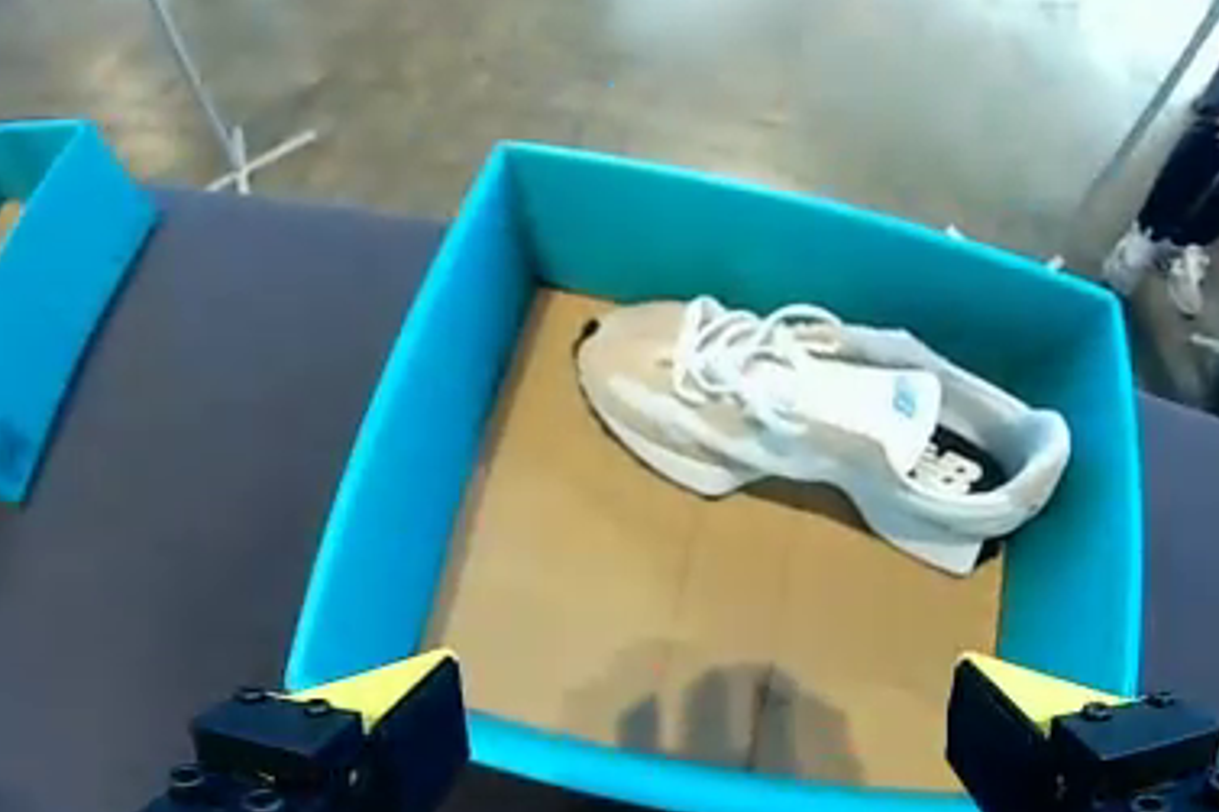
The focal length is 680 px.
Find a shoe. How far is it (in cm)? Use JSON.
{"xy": [725, 399], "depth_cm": 35.6}
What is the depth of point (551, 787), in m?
0.34
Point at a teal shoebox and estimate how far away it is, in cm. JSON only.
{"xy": [577, 221], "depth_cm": 39.3}
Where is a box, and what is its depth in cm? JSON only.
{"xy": [725, 739], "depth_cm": 36.2}
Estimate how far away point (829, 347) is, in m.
0.37
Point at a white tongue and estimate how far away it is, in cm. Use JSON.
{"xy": [884, 406], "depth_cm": 34.7}
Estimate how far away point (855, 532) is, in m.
0.42
